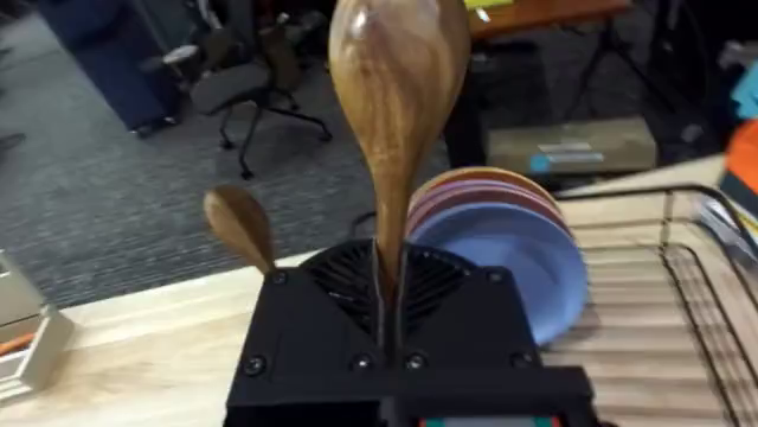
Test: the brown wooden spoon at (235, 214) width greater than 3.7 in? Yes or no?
No.
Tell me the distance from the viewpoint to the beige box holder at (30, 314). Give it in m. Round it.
Somewhere near 0.66 m.
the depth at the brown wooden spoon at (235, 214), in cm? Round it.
Looks like 41 cm.
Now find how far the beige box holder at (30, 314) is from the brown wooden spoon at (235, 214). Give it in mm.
roughly 494 mm
